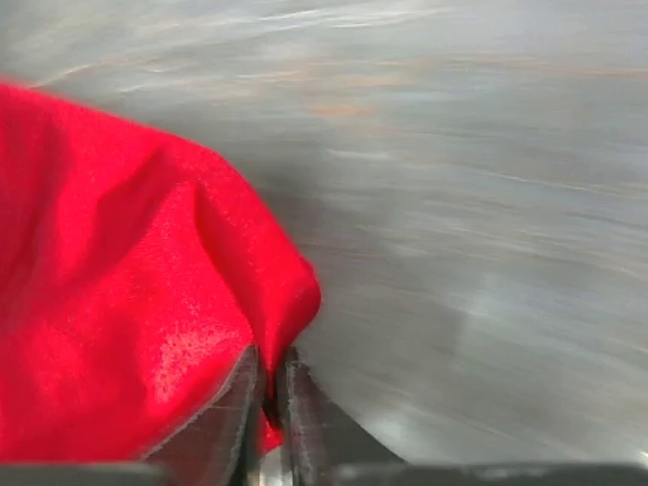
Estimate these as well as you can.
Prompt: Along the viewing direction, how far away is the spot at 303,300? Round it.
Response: 19 cm.

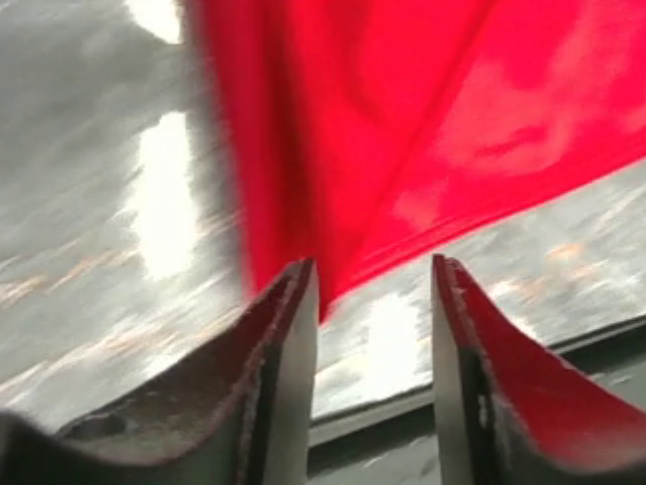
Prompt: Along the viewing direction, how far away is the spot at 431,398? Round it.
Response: 27 cm.

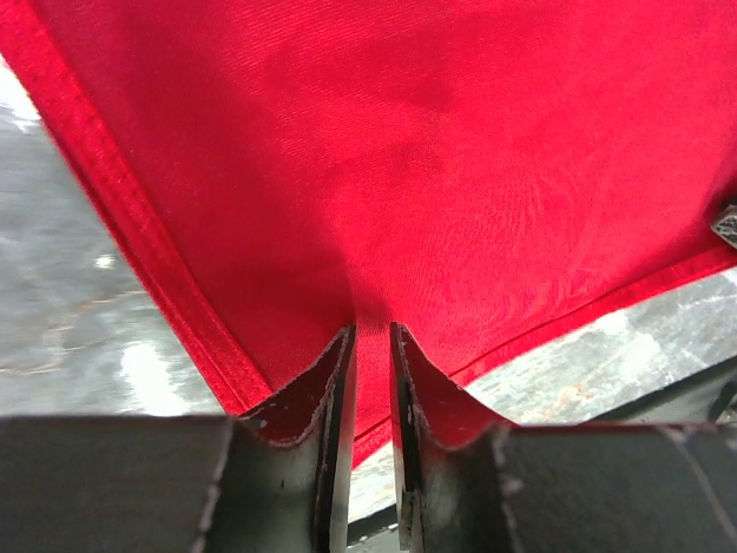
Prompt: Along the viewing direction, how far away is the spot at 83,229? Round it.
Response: 10 cm.

